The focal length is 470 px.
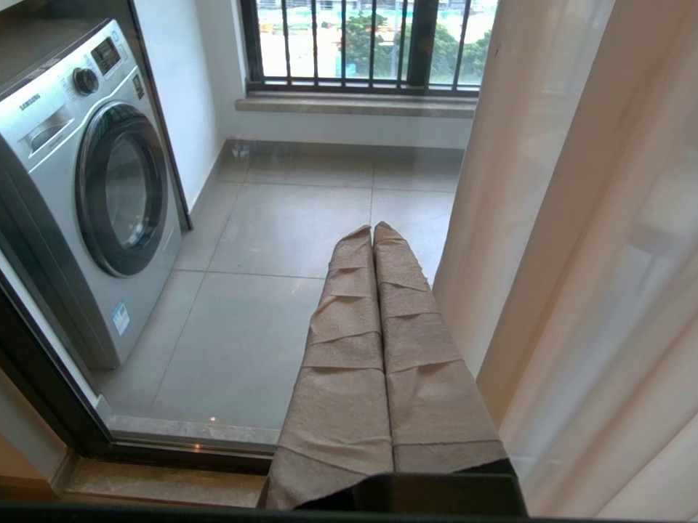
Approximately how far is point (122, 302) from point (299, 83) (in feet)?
3.553

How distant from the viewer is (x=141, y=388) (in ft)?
4.172

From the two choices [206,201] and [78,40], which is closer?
[78,40]

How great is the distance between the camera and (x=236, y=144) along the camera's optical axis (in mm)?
1941

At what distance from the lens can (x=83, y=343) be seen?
3.804ft

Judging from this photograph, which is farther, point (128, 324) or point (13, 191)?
point (128, 324)

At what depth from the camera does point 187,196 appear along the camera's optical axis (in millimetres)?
1579

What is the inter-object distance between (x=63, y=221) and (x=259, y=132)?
1046 mm

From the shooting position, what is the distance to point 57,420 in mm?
1003

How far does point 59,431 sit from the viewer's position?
1031mm

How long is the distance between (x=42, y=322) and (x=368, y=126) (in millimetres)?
1323

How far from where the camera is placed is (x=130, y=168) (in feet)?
3.904

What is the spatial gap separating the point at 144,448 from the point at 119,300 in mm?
381

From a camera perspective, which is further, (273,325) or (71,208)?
(273,325)

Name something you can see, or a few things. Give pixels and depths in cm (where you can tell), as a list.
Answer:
- door sill (185, 431): 114.2 cm
- sheer (628, 254)

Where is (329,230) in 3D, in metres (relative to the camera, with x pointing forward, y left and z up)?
(1.633, 0.069, 0.103)

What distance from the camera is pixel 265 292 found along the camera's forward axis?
57.92 inches

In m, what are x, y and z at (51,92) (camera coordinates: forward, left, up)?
(0.916, 0.594, 0.339)
